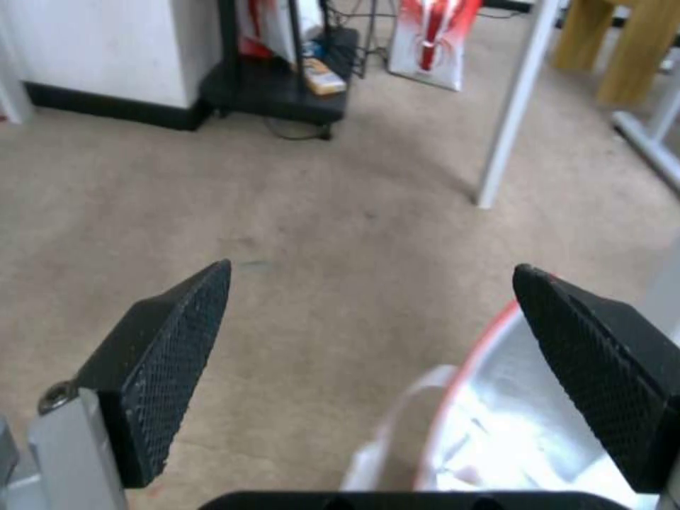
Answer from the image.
white handle visible ... YES.
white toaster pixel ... No white toaster in this image.
farther from viewpoint point <574, 312> vs point <209, 156> ... point <209, 156>
